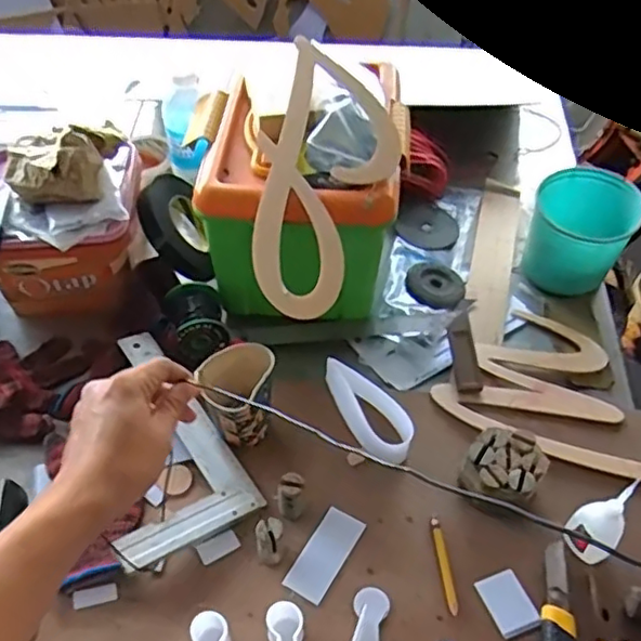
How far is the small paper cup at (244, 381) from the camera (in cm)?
66.1
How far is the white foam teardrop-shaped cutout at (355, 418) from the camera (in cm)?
69.5
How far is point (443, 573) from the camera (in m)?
0.605
